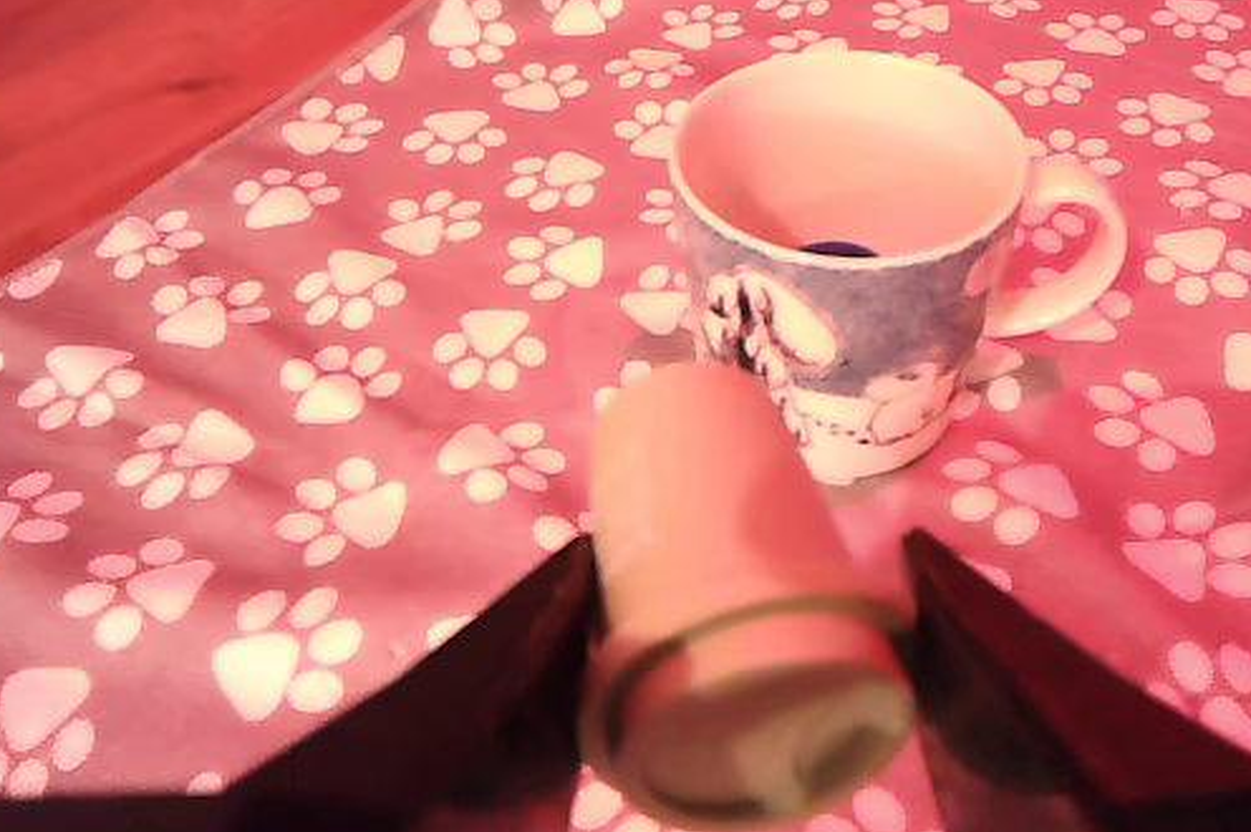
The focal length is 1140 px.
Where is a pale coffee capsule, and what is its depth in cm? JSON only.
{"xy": [730, 598], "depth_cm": 9.4}
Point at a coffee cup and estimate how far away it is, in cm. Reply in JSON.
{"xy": [856, 271], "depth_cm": 23.6}
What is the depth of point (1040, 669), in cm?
9.3
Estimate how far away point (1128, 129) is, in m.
0.395
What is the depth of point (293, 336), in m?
0.333
